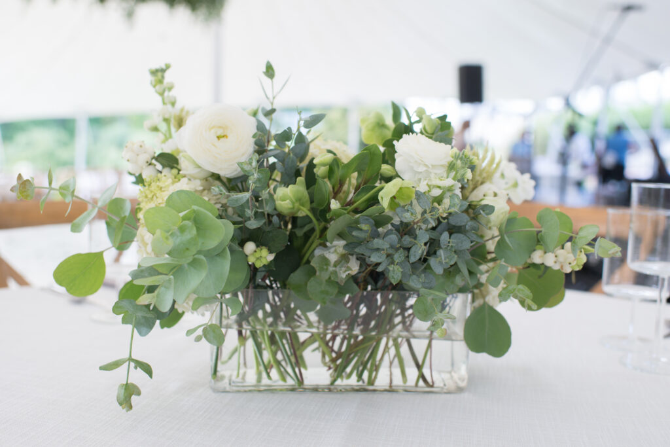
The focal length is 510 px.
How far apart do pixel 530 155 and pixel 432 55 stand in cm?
197

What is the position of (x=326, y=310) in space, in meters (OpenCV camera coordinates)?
(-0.01, 0.09, 0.50)

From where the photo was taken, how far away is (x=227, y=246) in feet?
1.40

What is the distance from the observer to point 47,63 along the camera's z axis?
20.2 ft

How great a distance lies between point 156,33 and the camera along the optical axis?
19.7ft

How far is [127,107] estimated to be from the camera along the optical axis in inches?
269

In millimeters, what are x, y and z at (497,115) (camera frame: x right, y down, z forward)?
(3021, -2006, 9430)

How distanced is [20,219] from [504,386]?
137cm

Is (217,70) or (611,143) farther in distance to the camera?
(611,143)

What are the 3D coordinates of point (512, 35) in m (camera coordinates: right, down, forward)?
(2.08, -2.21, 5.94)

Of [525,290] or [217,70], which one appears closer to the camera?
[525,290]

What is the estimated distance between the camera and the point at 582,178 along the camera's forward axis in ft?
28.6

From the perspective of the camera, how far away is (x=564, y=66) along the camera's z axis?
6.48 meters

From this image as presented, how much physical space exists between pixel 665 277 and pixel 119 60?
7.02 m

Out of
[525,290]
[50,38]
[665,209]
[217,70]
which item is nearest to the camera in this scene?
[525,290]

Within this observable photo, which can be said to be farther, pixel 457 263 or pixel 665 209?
pixel 665 209

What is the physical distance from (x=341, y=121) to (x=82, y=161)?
22.1 feet

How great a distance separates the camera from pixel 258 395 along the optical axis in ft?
1.77

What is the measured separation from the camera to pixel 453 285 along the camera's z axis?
485mm

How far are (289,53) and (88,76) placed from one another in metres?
2.61

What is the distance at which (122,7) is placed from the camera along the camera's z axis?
4.60 m

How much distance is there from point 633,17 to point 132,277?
574 centimetres

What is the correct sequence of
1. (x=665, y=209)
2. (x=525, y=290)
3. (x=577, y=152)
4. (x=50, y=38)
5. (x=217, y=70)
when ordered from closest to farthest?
(x=525, y=290)
(x=665, y=209)
(x=217, y=70)
(x=50, y=38)
(x=577, y=152)
